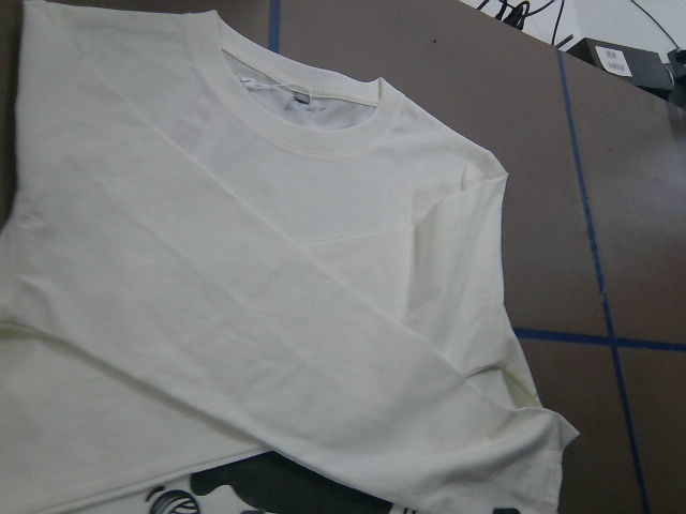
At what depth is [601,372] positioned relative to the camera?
0.525 meters

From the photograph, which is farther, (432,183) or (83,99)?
(432,183)

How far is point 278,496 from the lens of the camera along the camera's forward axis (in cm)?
33.2

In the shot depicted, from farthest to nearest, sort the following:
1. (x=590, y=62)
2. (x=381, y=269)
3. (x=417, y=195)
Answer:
(x=590, y=62), (x=417, y=195), (x=381, y=269)

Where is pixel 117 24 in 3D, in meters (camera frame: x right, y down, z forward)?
(-0.172, -0.180, 0.378)

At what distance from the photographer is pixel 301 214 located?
406 millimetres

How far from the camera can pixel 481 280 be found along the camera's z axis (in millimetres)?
474

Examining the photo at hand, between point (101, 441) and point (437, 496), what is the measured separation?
0.802 feet

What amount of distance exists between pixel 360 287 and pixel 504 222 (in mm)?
200

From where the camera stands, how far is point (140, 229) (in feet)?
1.121

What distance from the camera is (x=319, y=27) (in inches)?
18.78

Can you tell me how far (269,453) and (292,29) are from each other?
14.38 inches

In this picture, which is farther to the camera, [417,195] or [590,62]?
[590,62]

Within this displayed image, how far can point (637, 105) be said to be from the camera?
0.737 metres

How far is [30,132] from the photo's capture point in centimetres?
32.5

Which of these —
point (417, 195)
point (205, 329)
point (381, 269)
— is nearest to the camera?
point (205, 329)

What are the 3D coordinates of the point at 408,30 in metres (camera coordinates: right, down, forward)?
(0.071, -0.248, 0.539)

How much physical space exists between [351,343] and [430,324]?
2.95 inches

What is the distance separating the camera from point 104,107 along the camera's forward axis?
35.5 cm

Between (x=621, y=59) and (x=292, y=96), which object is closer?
(x=292, y=96)

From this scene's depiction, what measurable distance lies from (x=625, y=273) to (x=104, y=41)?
59.1 centimetres

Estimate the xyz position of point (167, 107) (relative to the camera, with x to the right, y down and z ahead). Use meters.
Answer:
(-0.133, -0.116, 0.378)

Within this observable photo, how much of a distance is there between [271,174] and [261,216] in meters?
0.040
